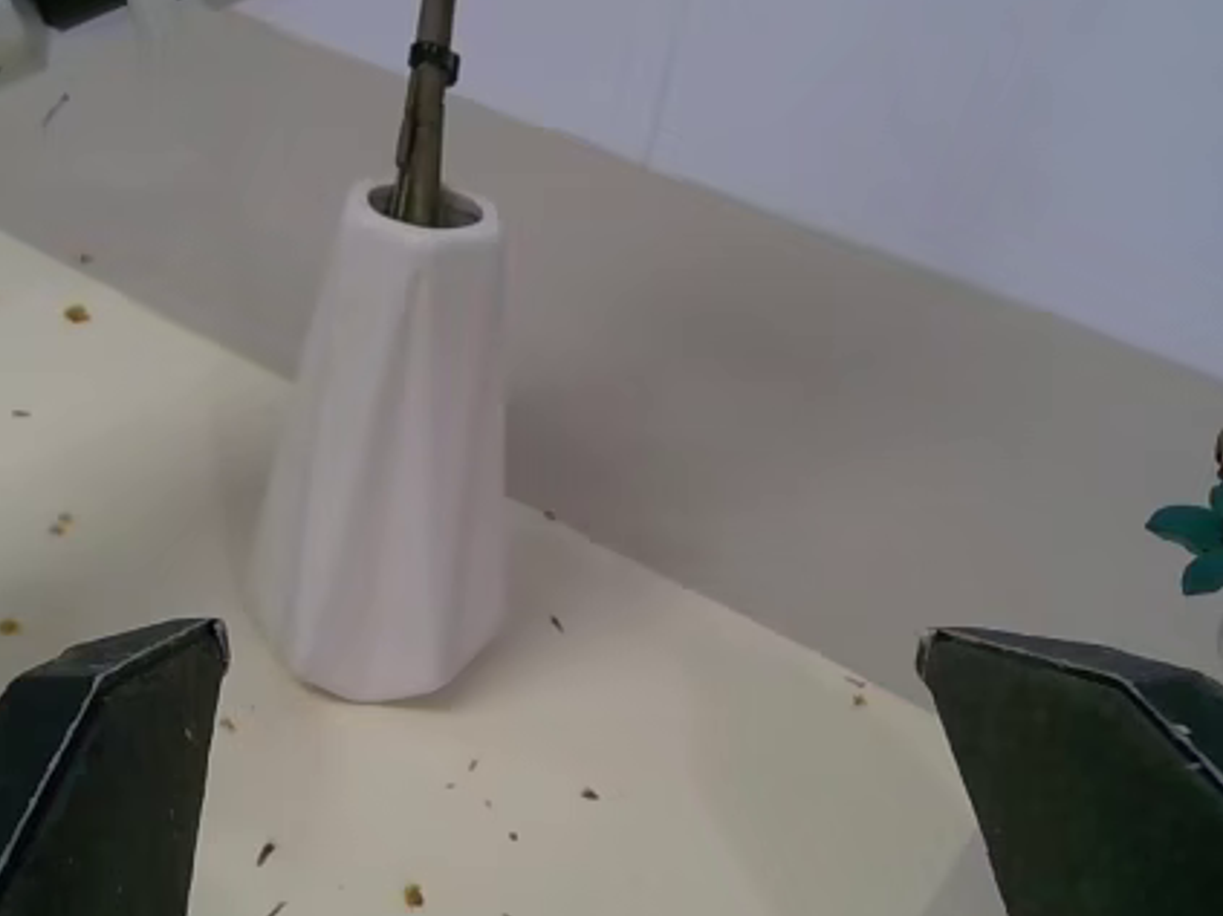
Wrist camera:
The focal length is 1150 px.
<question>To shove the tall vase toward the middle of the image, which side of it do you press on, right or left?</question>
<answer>left</answer>
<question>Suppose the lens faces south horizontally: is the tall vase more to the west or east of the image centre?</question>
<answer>east</answer>
